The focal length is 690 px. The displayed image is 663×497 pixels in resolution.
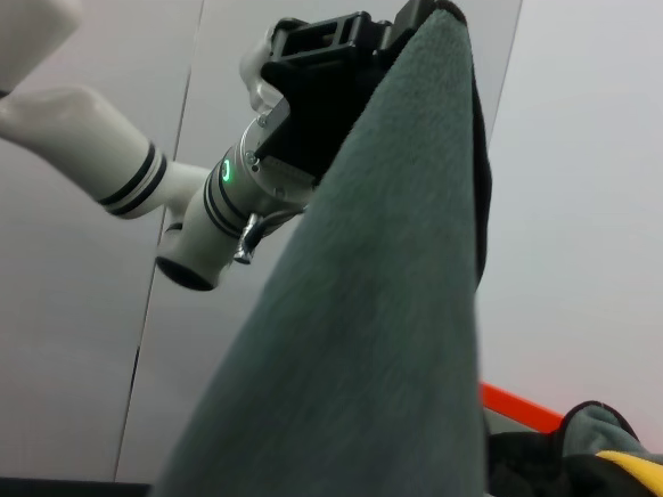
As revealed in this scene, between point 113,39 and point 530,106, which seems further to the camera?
point 530,106

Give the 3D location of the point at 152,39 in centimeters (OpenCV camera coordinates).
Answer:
(-19.4, -22.7, 76.1)

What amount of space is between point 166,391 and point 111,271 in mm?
154

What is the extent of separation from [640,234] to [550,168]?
0.165 m

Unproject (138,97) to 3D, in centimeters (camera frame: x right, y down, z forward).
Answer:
(-21.0, -16.4, 76.2)

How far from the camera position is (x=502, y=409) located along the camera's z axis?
76.0 cm

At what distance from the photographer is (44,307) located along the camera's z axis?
2.459 ft

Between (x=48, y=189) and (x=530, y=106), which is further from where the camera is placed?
(x=530, y=106)

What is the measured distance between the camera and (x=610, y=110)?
755 millimetres

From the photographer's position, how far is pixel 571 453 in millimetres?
594

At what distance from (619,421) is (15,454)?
615 mm

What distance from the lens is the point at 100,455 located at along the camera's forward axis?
786 mm

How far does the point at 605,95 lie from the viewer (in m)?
0.766

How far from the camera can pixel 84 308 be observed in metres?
0.764

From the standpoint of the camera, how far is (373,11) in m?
0.854

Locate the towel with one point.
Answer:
[371, 326]

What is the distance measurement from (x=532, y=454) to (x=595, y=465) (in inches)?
6.23

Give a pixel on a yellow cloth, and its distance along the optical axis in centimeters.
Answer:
[651,479], 45.9 centimeters
